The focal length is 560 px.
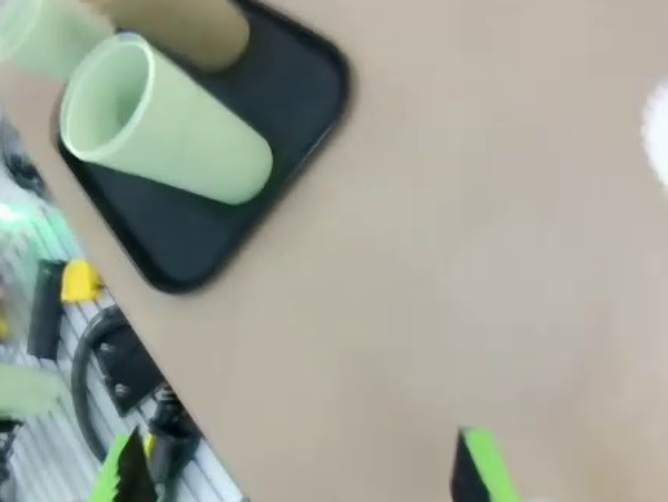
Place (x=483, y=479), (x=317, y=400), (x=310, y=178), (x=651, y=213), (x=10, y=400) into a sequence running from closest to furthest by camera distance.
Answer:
(x=483, y=479) < (x=651, y=213) < (x=317, y=400) < (x=310, y=178) < (x=10, y=400)

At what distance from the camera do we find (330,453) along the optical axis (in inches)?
15.50

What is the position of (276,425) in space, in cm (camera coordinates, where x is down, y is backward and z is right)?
(13.5, -41.7, -4.3)

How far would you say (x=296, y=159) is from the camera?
44.5 cm

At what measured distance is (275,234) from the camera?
0.450 m

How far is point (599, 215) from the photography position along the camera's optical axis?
34.8cm

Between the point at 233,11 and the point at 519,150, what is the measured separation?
11.14 inches

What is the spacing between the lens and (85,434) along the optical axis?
2.186 ft

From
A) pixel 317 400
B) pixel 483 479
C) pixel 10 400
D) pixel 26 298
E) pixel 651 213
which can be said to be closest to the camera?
pixel 483 479

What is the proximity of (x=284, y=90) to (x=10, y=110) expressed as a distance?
46.4 cm

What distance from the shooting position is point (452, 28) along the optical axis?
41.7 cm

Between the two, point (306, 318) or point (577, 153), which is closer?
point (577, 153)

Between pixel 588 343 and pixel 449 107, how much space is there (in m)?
0.197

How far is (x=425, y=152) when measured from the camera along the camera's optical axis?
409mm

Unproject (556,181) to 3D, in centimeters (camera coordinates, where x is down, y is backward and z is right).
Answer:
(-4.9, -36.4, 15.3)

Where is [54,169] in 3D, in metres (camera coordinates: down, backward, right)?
(-0.101, -0.598, -0.326)

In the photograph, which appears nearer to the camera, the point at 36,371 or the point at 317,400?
the point at 317,400

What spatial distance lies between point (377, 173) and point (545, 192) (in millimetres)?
127

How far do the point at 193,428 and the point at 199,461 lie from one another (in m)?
0.046

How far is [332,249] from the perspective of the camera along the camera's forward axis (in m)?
0.426

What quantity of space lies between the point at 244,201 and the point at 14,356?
1.909ft

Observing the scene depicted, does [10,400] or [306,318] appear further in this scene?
[10,400]

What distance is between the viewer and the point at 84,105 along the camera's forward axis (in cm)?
36.4
